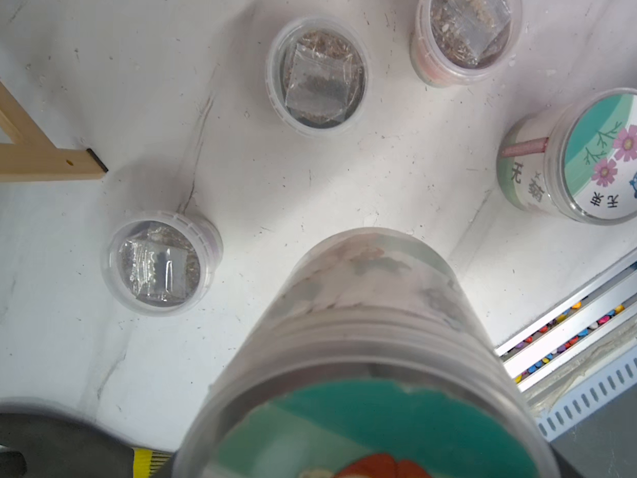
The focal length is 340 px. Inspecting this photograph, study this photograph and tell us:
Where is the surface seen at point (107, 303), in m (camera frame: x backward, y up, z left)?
(-0.326, -0.054, 0.179)

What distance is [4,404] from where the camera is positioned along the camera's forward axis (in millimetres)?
344

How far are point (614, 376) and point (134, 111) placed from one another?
0.513m

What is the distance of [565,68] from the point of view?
280 mm

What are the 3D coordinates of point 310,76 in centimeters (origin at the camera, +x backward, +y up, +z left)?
(-23.3, 9.8, 0.3)

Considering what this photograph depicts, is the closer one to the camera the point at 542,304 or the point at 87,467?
the point at 542,304

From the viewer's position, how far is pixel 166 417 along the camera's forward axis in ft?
1.123

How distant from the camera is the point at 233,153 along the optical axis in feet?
0.988

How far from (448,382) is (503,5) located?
0.253 metres

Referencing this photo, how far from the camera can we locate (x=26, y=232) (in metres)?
0.318

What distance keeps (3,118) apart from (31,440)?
0.818 ft

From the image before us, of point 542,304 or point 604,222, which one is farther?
point 542,304

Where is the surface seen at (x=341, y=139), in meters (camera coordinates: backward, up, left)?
(-0.297, 0.078, -0.021)

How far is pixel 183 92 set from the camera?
296mm

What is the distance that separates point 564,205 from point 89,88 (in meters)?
0.360

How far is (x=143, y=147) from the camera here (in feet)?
0.995

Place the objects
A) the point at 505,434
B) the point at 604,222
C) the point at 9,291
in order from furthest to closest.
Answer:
the point at 9,291, the point at 604,222, the point at 505,434

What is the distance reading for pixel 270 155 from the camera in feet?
0.986

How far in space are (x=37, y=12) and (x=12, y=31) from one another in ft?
0.073

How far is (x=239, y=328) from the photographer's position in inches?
12.82

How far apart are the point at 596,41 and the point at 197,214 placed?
1.210ft

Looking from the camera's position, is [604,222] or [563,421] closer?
[604,222]

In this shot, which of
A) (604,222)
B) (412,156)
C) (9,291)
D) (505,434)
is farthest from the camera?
(9,291)
